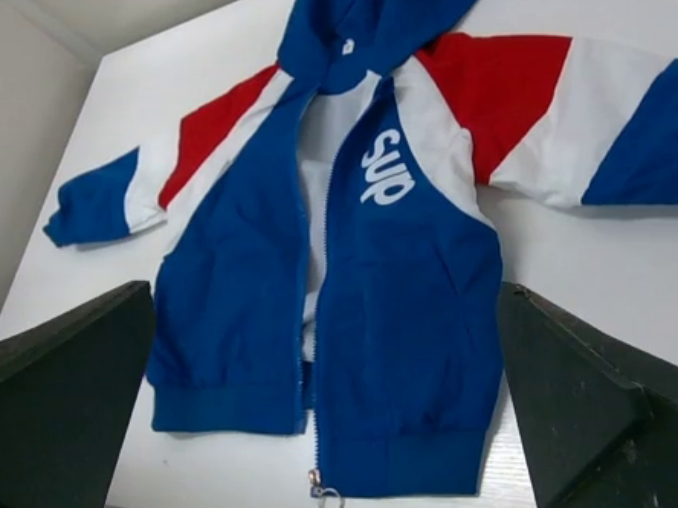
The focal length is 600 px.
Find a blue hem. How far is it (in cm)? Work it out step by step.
Pixel: (435, 464)
Edges: (402, 435), (403, 494)
Size in the image = sqrt((403 - 402)^2 + (494 - 435)^2) = 59 px
Real size: about 4.2 cm
Distance = focal length * real size / size in the image = 600 * 4.2 / 59 = 42.7 cm
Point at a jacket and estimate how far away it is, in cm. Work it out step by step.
Pixel: (330, 270)
Edges: (152, 424), (603, 43)
Size in the image = sqrt((603 - 152)^2 + (424 - 43)^2) = 590 px
Real size: about 54.8 cm
Distance = focal length * real size / size in the image = 600 * 54.8 / 590 = 55.7 cm
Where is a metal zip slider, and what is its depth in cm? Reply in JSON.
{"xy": [324, 495], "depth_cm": 47.6}
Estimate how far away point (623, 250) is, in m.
0.438
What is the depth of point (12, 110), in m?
0.964
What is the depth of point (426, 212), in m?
0.498
